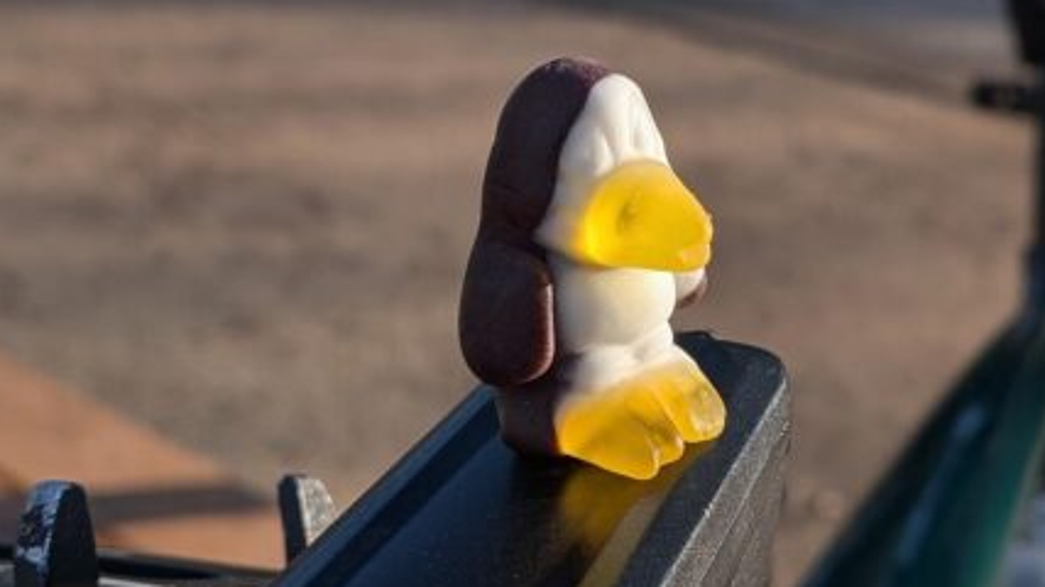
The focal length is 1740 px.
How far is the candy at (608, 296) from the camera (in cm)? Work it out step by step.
Opposite edges: (573, 60), (603, 473)
True size: about 4.4 cm
Size in the image = sqrt((603 - 573)^2 + (473 - 60)^2) = 414 px
Depth = focal length * true size / size in the image = 1740 * 4.4 / 414 = 18.5 cm
